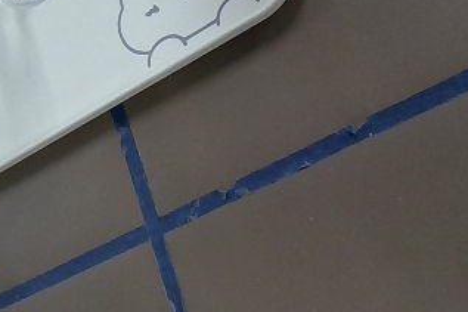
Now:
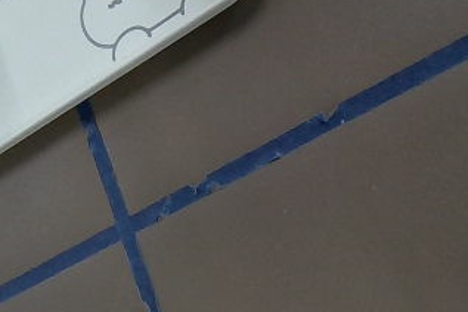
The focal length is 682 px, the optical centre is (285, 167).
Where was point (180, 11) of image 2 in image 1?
[216, 21]
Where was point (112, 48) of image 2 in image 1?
[148, 54]
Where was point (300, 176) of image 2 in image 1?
[327, 185]
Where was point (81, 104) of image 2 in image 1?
[116, 107]
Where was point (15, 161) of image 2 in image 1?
[48, 160]
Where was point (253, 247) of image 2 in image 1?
[278, 252]
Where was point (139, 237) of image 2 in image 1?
[167, 238]
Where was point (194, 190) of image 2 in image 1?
[223, 194]
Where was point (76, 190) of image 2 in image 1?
[107, 190]
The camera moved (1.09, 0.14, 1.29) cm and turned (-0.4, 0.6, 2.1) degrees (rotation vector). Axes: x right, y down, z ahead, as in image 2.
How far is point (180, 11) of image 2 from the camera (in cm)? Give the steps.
In image 1: (216, 21)
Lens distortion: small
Without the rotation = (216, 21) rotated by (0.4, -0.6, -2.1) degrees = (203, 19)
Parallax in x = 203 - 180 = 23 px
Pixels from centre = 203 - 285 = -82 px
Depth = (focal length · move right - pixels from centre · move ahead) / parallax = (682 · 1.09 - (-82) · 1.29) / 23 = (743.38 - (-105.78)) / 23 = 849.16 / 23 = 36.9 cm
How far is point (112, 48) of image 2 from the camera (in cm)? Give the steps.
In image 1: (148, 54)
Lens distortion: small
Without the rotation = (148, 54) rotated by (0.4, -0.6, -2.1) degrees = (136, 54)
Parallax in x = 136 - 112 = 24 px
Pixels from centre = 136 - 285 = -149 px
Depth = (focal length · move right - pixels from centre · move ahead) / parallax = (682 · 1.09 - (-149) · 1.29) / 24 = (743.38 - (-192.21)) / 24 = 935.59 / 24 = 39.0 cm
